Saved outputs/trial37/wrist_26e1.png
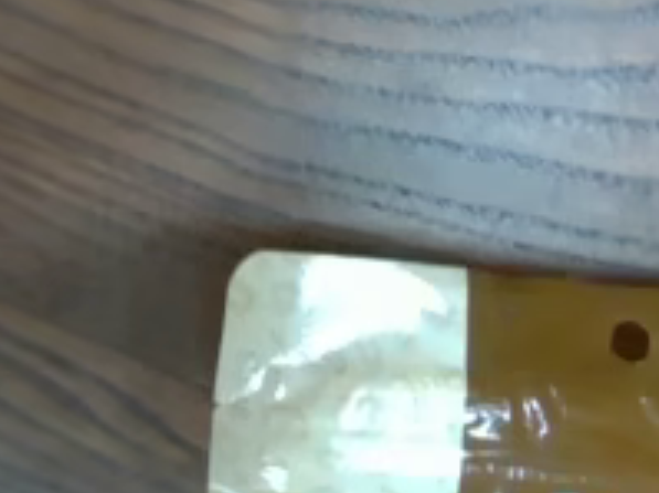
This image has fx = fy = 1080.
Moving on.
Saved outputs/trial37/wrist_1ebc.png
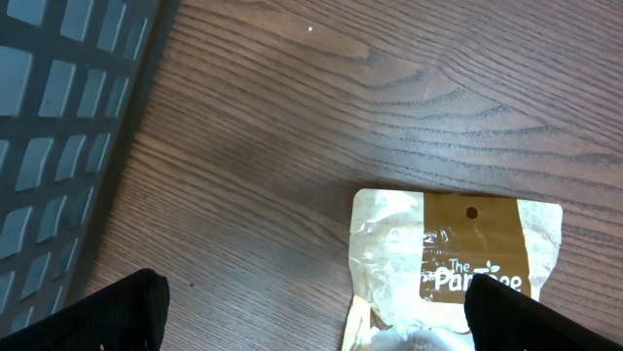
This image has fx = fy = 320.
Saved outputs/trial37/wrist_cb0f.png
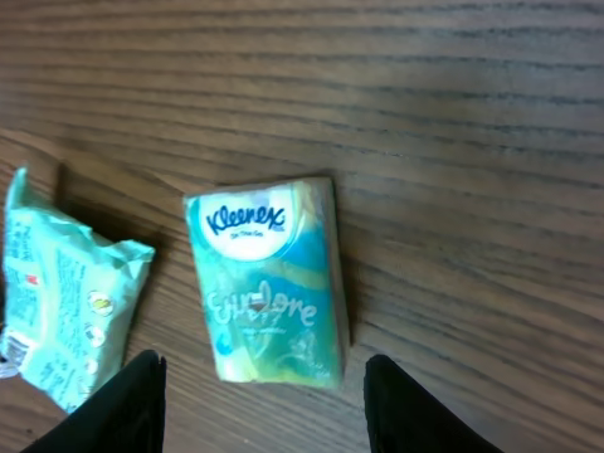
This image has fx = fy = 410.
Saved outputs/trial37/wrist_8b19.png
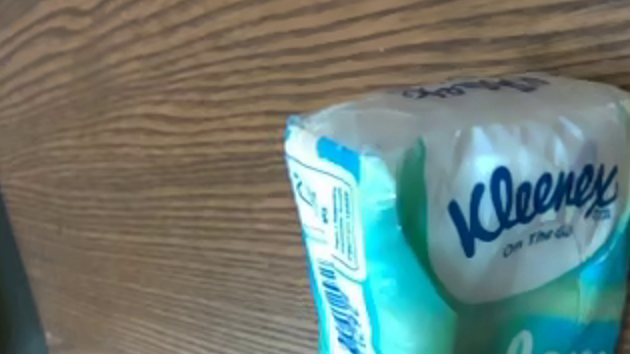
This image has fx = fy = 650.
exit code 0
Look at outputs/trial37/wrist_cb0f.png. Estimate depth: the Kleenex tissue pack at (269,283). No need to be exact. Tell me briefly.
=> It's roughly 14 cm from the lens.
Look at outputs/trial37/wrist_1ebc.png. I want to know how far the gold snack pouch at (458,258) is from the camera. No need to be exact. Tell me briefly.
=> The camera is 19 cm from the gold snack pouch at (458,258).
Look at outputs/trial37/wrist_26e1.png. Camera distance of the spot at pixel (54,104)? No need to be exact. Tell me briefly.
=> 22 cm, roughly.
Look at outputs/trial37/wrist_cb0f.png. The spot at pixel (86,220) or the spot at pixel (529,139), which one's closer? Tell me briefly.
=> It looks like the spot at pixel (529,139) is nearer.
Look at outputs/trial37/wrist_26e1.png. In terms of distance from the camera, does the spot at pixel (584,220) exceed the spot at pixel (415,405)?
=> Yes.
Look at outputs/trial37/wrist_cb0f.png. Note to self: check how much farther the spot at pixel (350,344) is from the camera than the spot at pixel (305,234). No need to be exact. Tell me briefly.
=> Estimated 4 cm.
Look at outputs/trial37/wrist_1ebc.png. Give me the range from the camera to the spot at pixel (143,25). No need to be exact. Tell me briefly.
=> About 18 cm from the camera.
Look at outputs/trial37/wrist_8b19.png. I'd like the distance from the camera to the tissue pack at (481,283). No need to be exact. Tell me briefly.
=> The camera is 9 cm from the tissue pack at (481,283).
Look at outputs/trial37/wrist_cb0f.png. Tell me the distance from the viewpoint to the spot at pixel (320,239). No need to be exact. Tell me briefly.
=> 13 cm from the camera.
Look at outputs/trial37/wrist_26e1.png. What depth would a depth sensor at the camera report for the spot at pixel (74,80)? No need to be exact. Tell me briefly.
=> Approximately 22 cm.
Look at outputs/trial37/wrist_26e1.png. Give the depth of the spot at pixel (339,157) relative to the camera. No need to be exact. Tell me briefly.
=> I'd estimate 23 cm.
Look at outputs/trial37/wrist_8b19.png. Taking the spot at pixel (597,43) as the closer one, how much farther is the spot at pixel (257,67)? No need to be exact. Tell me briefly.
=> Looks like 7 cm.
